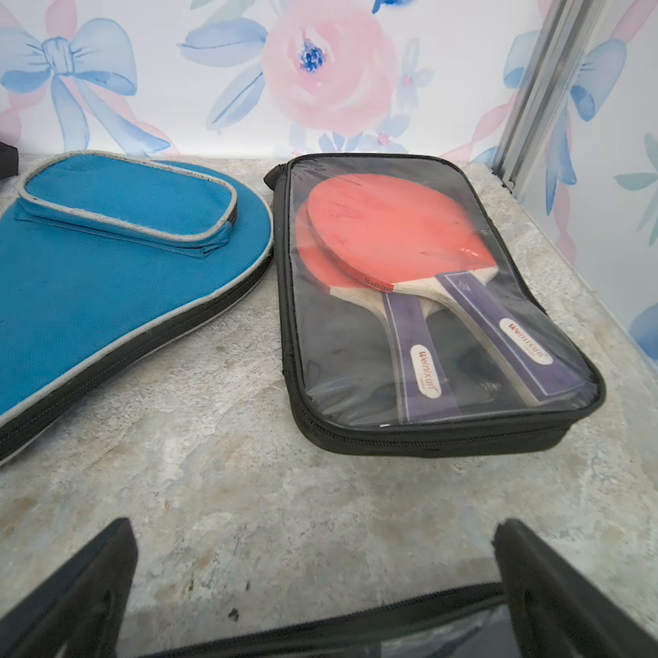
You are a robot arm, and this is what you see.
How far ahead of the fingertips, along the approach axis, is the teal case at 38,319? 129 millimetres.
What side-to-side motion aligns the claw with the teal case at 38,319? Left by 168 millimetres.
